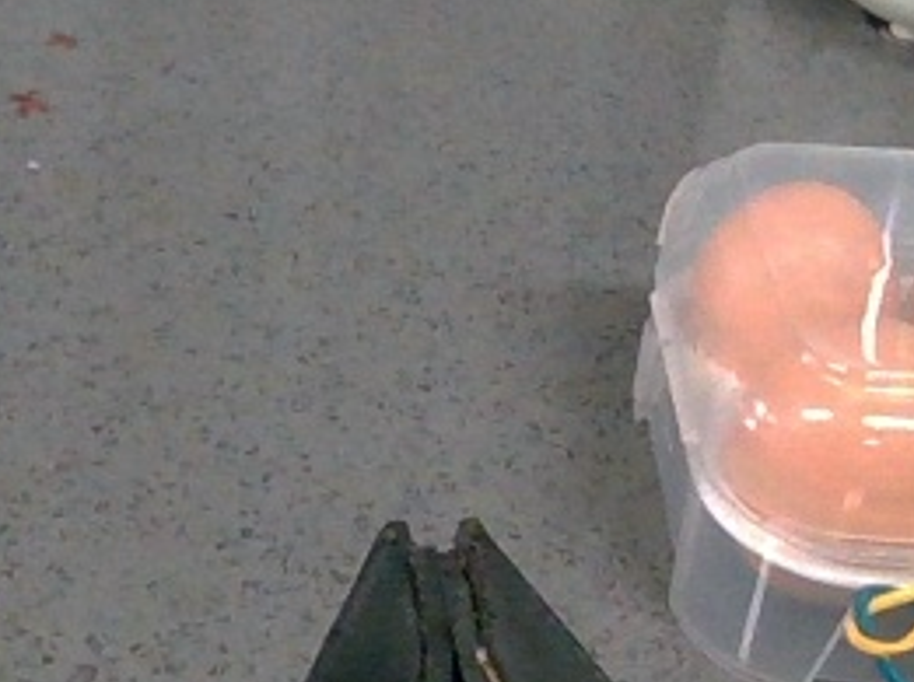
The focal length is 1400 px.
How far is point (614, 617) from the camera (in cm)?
26.1
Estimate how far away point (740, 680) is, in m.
0.250
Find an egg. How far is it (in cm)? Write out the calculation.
Location: (789, 267)
Edge pixels: (691, 318), (877, 221)
Size in the image = sqrt((877 - 691)^2 + (318 - 221)^2) = 210 px
True size ≈ 4.2 cm
Distance = focal length * true size / size in the image = 1400 * 4.2 / 210 = 28.0 cm
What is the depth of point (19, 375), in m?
0.313
